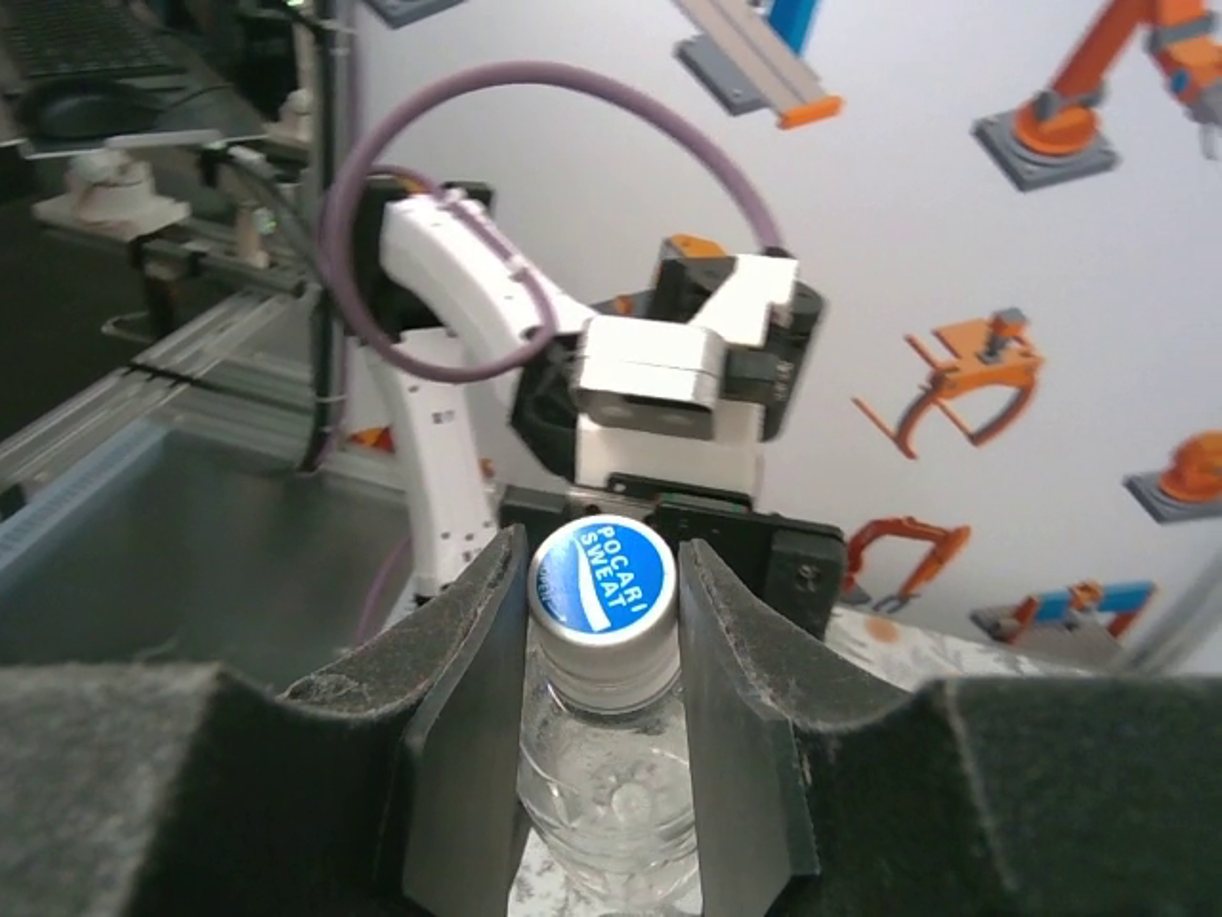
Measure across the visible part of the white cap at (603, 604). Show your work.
Real span ~ 3.7 cm
Endpoints: (601, 516), (606, 711)
Span in the image = sqrt((606 - 601)**2 + (711 - 516)**2) = 195 px
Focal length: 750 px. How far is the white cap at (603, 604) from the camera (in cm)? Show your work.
Depth = focal length * real span / span in the image = 750 * 3.7 / 195 = 14.2 cm
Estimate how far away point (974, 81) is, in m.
0.62
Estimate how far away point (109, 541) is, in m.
0.72
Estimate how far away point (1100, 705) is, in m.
0.03
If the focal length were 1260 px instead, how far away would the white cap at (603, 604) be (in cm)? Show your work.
Depth = focal length * real span / span in the image = 1260 * 3.7 / 195 = 23.9 cm
